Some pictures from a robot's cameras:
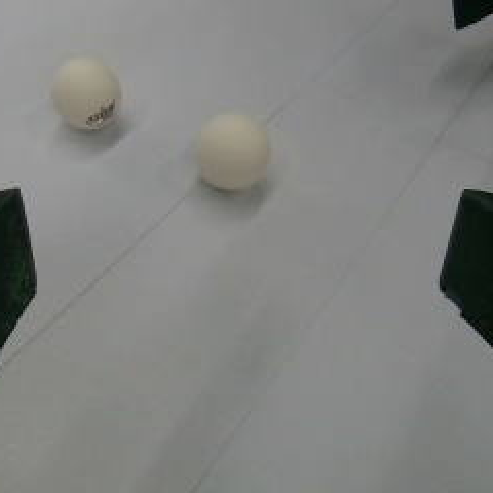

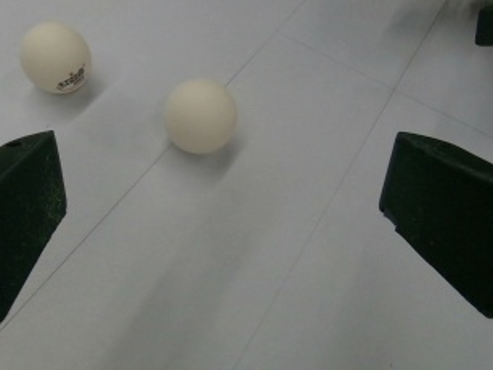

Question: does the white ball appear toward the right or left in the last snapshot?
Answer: Left.

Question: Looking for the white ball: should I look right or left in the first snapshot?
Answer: Left.

